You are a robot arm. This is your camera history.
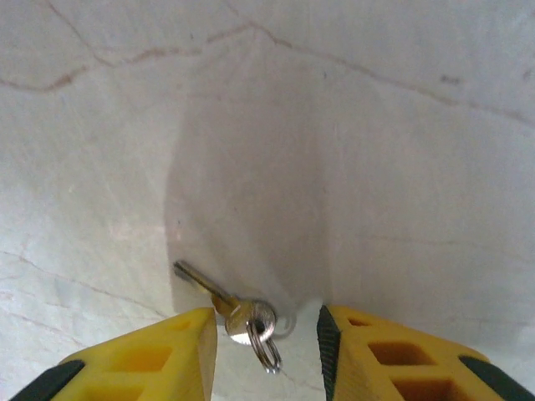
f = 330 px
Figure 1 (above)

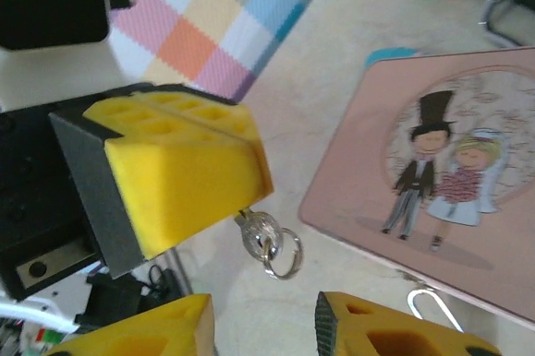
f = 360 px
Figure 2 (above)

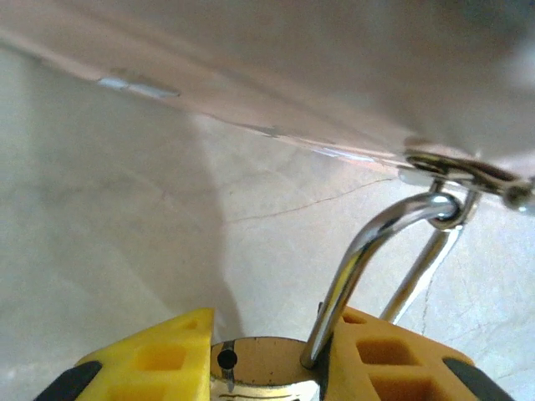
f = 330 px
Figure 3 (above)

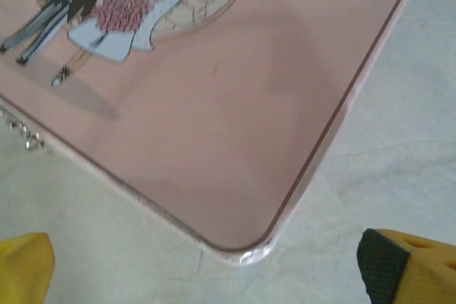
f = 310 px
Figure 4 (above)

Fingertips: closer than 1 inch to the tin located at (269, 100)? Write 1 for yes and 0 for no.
0

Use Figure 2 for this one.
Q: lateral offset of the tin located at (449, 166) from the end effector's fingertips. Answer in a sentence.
Measured left/right from the fingertips, the tin located at (449, 166) sits 5.2 inches right.

